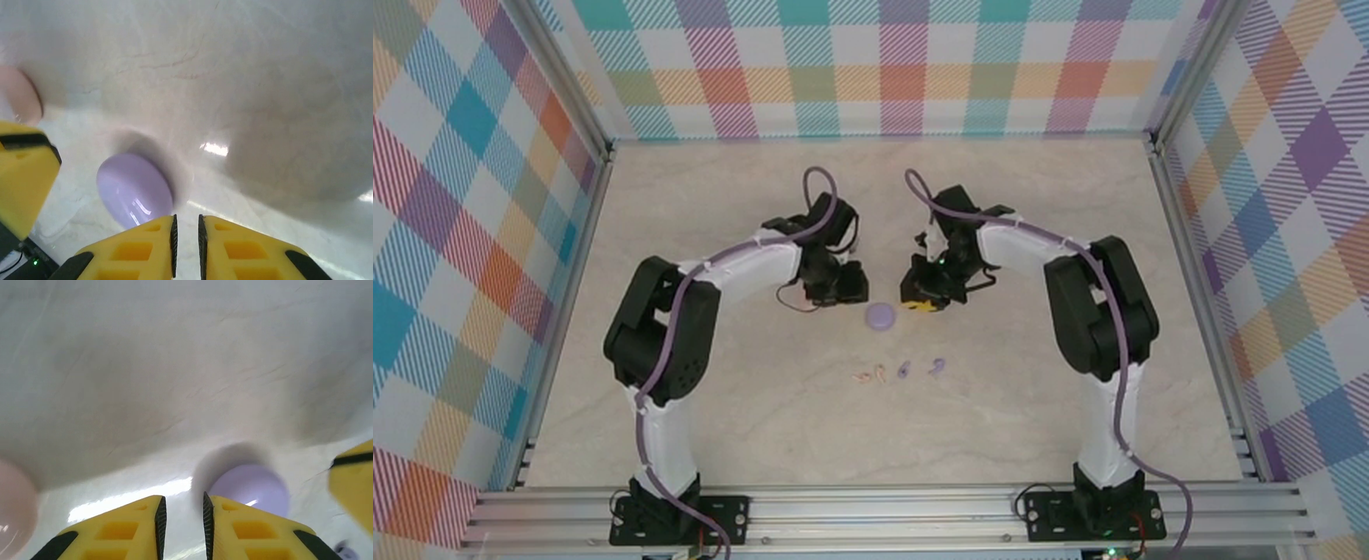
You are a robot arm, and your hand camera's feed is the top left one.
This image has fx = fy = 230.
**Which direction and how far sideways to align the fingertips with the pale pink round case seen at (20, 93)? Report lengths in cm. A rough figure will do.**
Approximately 12 cm to the left.

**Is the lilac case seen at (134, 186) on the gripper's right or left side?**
The answer is left.

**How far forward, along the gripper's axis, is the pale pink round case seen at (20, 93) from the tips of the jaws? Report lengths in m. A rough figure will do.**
Looks like 0.09 m.

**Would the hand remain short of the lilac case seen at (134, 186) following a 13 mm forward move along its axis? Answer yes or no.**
Yes.

